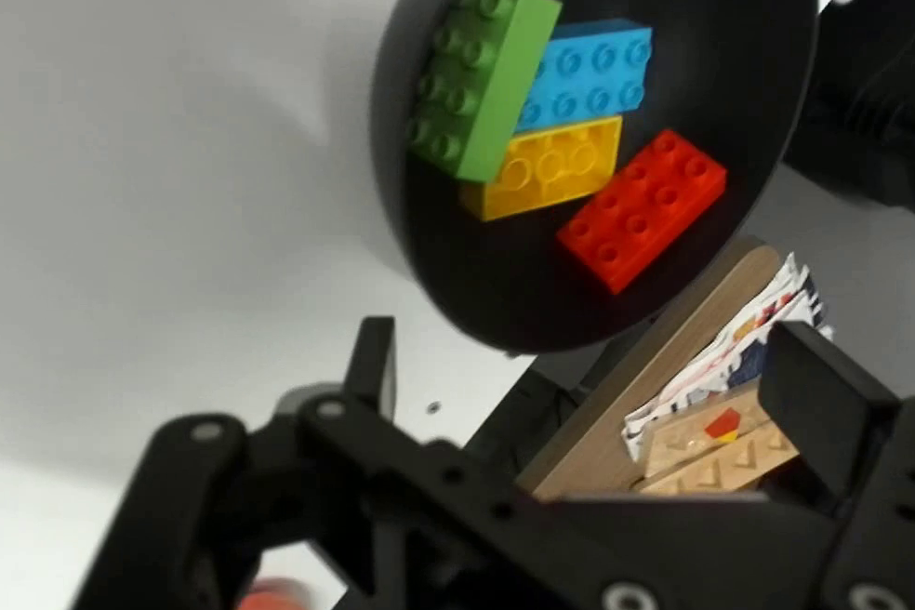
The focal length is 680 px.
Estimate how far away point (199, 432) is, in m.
0.105
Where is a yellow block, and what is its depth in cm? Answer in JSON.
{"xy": [557, 165], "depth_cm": 26.4}
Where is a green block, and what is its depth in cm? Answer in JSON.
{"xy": [497, 88], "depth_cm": 21.6}
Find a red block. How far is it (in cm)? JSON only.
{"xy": [643, 212], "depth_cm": 27.5}
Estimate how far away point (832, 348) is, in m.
0.140
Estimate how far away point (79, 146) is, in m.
0.200
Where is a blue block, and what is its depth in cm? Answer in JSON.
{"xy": [594, 74], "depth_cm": 24.9}
